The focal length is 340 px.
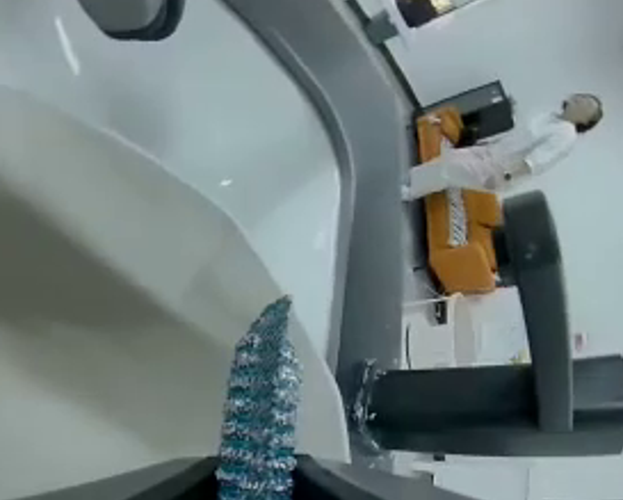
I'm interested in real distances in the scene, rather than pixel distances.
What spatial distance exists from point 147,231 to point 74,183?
4.6 cm

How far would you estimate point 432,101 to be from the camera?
12.235ft

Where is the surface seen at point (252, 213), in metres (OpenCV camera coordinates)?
(-0.048, -0.030, 0.279)

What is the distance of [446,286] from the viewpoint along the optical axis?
2756mm

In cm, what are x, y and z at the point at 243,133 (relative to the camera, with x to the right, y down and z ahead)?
(-5.5, -9.8, 27.8)

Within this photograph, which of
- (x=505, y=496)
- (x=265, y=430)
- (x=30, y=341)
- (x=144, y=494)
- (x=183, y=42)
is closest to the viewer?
(x=144, y=494)

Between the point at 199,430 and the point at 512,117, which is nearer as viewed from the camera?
the point at 199,430

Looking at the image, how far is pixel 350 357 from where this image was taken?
0.704 ft

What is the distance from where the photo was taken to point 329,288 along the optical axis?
23.2cm

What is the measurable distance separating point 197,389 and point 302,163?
198 mm

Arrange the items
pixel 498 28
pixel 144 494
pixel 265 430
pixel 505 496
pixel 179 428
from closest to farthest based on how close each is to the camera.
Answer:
pixel 144 494 → pixel 265 430 → pixel 179 428 → pixel 505 496 → pixel 498 28

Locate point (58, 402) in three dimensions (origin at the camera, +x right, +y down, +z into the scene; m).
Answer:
(-0.133, 0.080, 0.143)

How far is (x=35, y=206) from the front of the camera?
137 mm

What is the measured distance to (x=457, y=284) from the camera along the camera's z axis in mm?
2707

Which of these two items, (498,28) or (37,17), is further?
(498,28)

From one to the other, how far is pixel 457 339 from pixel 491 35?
3040mm

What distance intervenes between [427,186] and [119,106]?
2833 millimetres

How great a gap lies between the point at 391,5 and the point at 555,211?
234.9 centimetres

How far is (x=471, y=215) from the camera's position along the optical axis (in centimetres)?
288.0

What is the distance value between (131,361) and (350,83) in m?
0.313

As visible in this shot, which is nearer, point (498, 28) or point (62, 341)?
point (62, 341)

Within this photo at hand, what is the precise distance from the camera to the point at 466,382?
0.178 metres

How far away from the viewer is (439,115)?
10.457 ft
